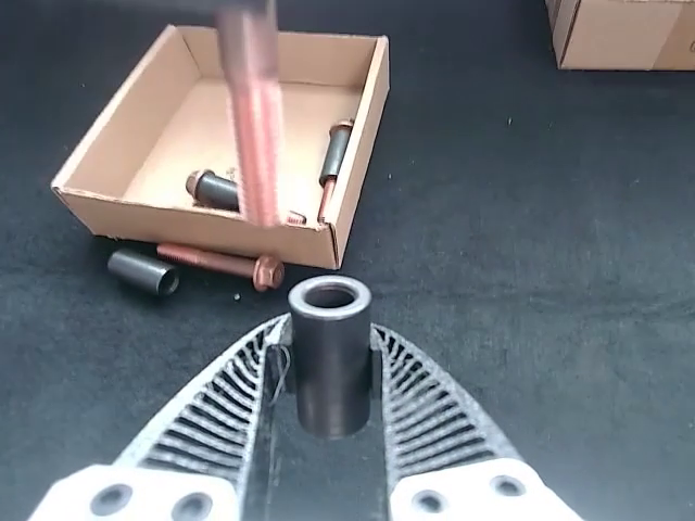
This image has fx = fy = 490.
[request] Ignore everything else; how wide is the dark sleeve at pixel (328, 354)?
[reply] 0.8 inches
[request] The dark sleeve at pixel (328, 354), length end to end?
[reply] 1.6 inches
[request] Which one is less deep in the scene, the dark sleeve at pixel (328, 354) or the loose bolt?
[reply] The dark sleeve
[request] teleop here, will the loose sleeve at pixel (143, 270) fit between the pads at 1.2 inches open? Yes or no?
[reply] Yes
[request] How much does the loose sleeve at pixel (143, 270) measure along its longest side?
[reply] 1.5 inches
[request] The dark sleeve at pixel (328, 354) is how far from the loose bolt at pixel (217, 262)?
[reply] 6.6 inches
